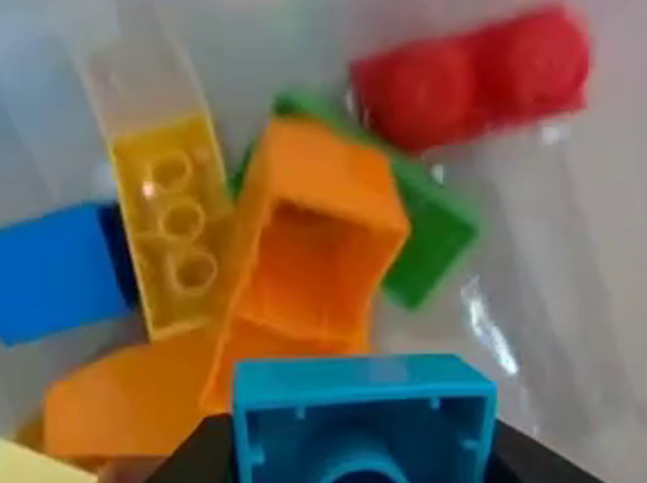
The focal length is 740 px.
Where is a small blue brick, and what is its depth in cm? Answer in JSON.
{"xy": [32, 282], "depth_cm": 20.6}
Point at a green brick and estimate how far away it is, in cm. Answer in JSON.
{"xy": [441, 221], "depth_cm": 19.8}
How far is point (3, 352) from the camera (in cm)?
24.6
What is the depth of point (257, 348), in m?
0.191
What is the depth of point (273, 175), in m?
0.166
